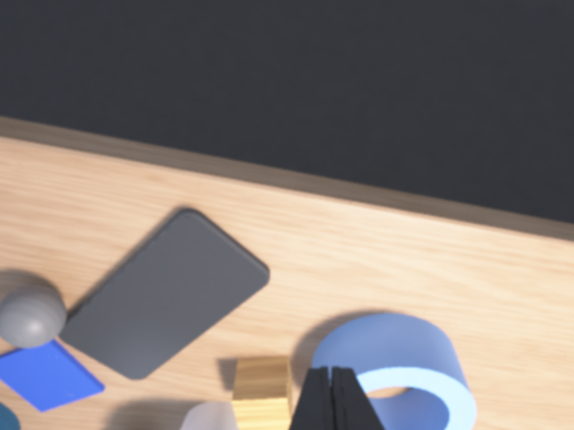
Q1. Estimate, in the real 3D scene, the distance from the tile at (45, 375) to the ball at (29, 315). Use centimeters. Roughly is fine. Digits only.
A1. 10

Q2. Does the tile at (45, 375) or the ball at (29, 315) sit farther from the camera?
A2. tile

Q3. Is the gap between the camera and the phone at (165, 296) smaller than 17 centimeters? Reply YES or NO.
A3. NO.

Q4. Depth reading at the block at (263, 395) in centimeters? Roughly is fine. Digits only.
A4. 31

